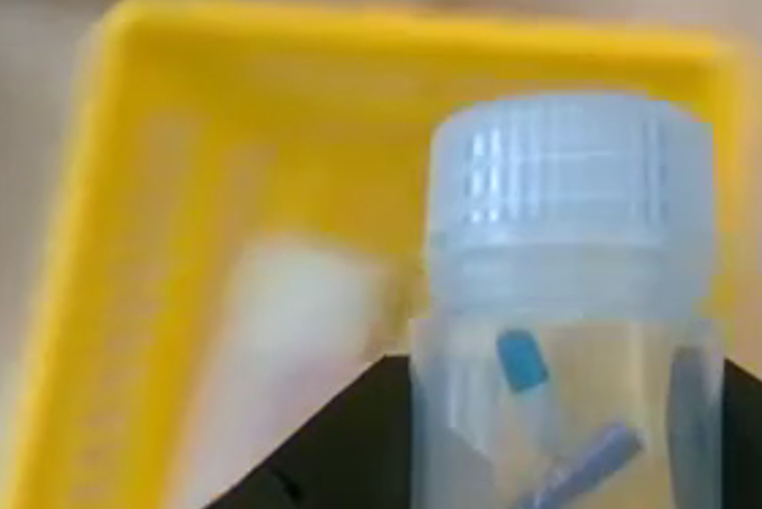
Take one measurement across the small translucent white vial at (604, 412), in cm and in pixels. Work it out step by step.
True size ≈ 3.0 cm
Edge pixels: (417, 412), (717, 412)
Size in the image = 717 − 417 = 300 px
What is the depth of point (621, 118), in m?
0.08
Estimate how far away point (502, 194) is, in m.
0.08
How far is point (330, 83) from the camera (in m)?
0.16
